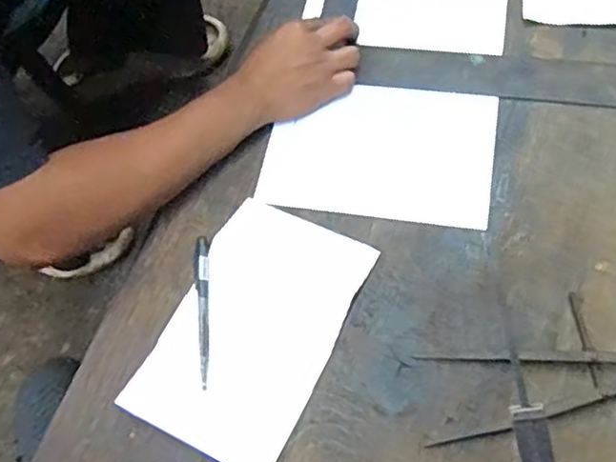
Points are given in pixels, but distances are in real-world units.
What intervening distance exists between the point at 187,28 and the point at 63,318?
0.443 meters

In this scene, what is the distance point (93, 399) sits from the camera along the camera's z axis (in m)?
0.550

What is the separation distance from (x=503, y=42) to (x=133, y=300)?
17.52 inches

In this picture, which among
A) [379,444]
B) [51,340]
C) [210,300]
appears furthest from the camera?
[51,340]

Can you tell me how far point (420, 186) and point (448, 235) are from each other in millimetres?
59

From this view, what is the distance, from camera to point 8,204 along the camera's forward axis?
51.1cm

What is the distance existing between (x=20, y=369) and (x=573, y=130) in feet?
2.455

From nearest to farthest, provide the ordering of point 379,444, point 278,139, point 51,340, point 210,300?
point 379,444 → point 210,300 → point 278,139 → point 51,340

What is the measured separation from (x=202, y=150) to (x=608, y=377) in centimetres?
39.8

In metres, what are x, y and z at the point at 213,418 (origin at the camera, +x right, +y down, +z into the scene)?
(-0.075, 0.151, 0.532)

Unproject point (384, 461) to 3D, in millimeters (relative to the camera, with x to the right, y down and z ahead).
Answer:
(59, 176, 499)

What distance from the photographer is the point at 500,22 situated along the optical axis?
2.162 feet

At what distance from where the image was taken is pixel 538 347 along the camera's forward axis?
0.518 metres

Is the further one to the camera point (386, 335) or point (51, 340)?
point (51, 340)

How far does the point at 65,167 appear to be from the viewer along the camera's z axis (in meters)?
0.530

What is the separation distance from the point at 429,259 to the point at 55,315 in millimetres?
575

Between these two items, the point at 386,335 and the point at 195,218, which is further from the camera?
the point at 195,218

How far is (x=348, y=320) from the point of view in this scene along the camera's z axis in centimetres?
55.0

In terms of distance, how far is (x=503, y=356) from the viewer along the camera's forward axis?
51.7cm

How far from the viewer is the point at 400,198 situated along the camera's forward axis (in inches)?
23.62

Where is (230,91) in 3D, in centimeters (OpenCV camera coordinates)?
(-7.2, -13.0, 60.2)

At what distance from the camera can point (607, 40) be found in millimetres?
630

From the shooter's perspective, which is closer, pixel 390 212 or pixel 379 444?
pixel 379 444
